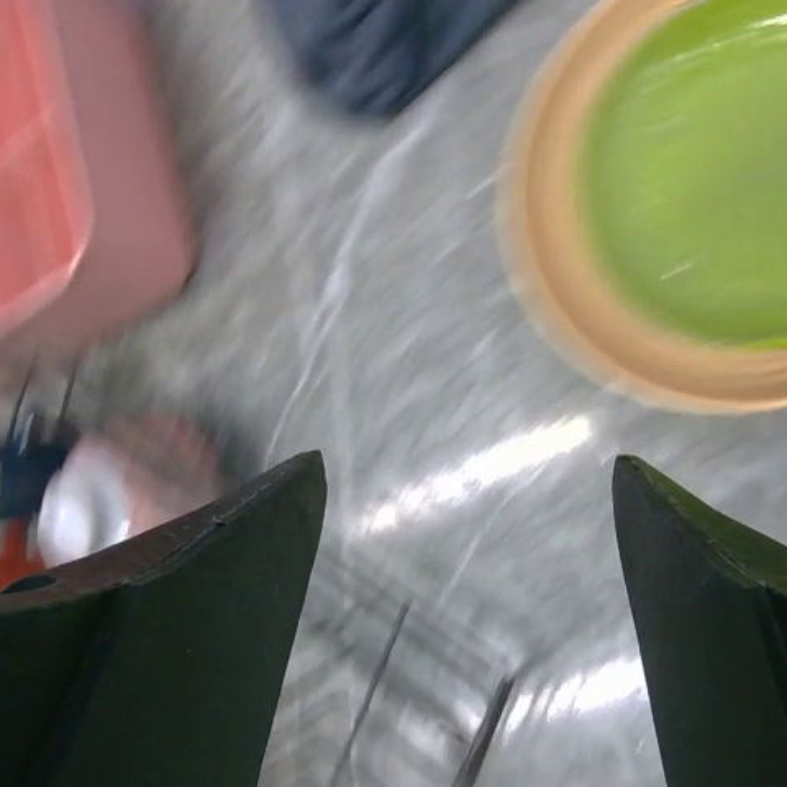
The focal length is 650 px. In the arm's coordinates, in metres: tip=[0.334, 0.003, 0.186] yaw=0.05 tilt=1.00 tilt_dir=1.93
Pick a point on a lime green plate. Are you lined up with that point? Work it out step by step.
Lime green plate: pixel (779, 164)
Where the gripper would land, going straight down: (638, 447)
Gap right in the picture ~ 0.065 m
Gap up in the picture ~ 0.115 m
Picture right, in the arm's axes = (cos(yaw), sin(yaw)) = (cos(0.05), sin(0.05)) = (0.999, 0.050)
Picture up, in the arm's axes = (-sin(yaw), cos(yaw)) = (-0.050, 0.999)
Move = gap right * picture right + gap up * picture up = 0.065 * (0.999, 0.050) + 0.115 * (-0.050, 0.999) = (0.059, 0.118) m
Target = tip + move = (0.334, 0.003) + (0.059, 0.118) = (0.393, 0.121) m
Distance to move = sqrt(0.059**2 + 0.118**2) = 0.132 m
Lined up (within 0.02 m)? 0.132 >= 0.02, so no
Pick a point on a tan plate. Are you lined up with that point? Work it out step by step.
Tan plate: pixel (541, 246)
Where the gripper would land, going straight down: (638, 447)
Gap right in the picture ~ -0.039 m
Gap up in the picture ~ 0.095 m
Picture right, in the arm's axes = (cos(yaw), sin(yaw)) = (cos(0.05), sin(0.05)) = (0.999, 0.050)
Picture up, in the arm's axes = (-sin(yaw), cos(yaw)) = (-0.050, 0.999)
Move = gap right * picture right + gap up * picture up = -0.039 * (0.999, 0.050) + 0.095 * (-0.050, 0.999) = (-0.044, 0.093) m
Target = tip + move = (0.334, 0.003) + (-0.044, 0.093) = (0.290, 0.096) m
Distance to move = sqrt((-0.044)**2 + 0.093**2) = 0.103 m
Lined up (within 0.02 m)? 0.103 >= 0.02, so no
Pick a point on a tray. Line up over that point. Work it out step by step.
Tray: pixel (50, 182)
Where the gripper would land, going straight down: (638, 447)
Gap right in the picture ~ -0.376 m
Gap up in the picture ~ 0.172 m
Picture right, in the arm's axes = (cos(yaw), sin(yaw)) = (cos(0.05), sin(0.05)) = (0.999, 0.050)
Picture up, in the arm's axes = (-sin(yaw), cos(yaw)) = (-0.050, 0.999)
Move = gap right * picture right + gap up * picture up = -0.376 * (0.999, 0.050) + 0.172 * (-0.050, 0.999) = (-0.384, 0.153) m
Target = tip + move = (0.334, 0.003) + (-0.384, 0.153) = (-0.050, 0.156) m
Distance to move = sqrt((-0.384)**2 + 0.153**2) = 0.413 m
Already lined up (within 0.02 m)? 0.413 >= 0.02, so no
